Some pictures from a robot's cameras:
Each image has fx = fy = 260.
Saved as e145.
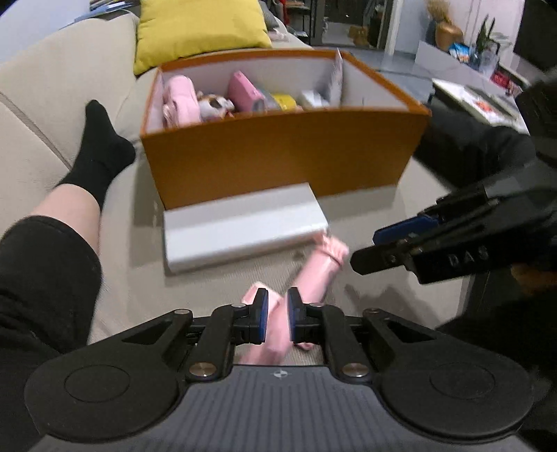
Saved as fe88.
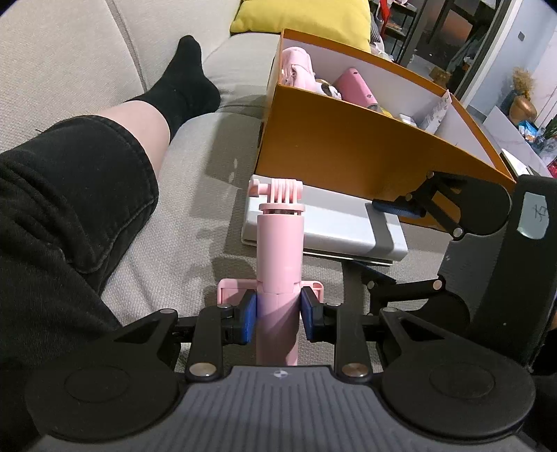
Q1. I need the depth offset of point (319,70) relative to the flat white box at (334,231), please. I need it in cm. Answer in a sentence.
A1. It's 10.3 cm farther away.

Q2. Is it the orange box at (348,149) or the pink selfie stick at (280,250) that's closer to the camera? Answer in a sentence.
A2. The closer one is the pink selfie stick.

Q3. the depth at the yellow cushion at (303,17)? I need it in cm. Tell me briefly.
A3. Depth: 58.1 cm.

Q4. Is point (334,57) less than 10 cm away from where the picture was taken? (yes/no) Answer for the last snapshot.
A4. No.

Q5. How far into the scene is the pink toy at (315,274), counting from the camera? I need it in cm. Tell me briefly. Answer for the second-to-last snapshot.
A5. Approximately 20.4 cm.

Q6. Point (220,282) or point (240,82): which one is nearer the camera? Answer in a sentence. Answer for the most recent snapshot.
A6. Pretty sure it's point (220,282).

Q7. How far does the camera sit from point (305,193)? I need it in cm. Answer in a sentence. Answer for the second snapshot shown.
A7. That's 23.0 cm.

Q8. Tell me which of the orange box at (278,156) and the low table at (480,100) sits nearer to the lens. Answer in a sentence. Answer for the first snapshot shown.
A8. It's the orange box.

